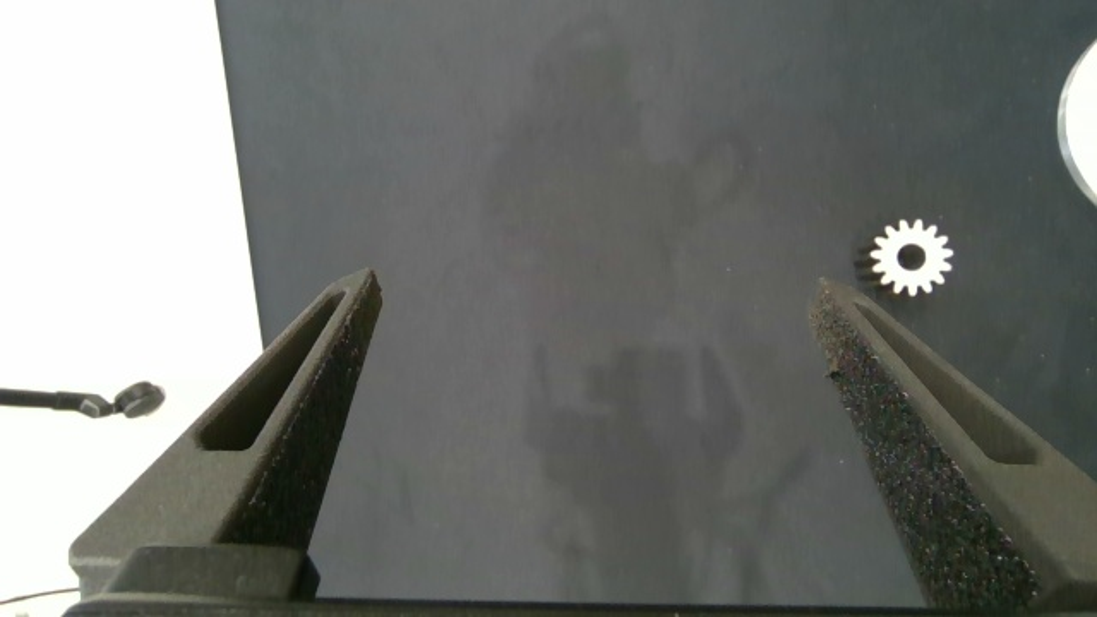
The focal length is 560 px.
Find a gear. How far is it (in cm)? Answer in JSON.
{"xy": [912, 256], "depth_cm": 31.4}
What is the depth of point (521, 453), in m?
0.36
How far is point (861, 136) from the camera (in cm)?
33.8
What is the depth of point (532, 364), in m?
0.36
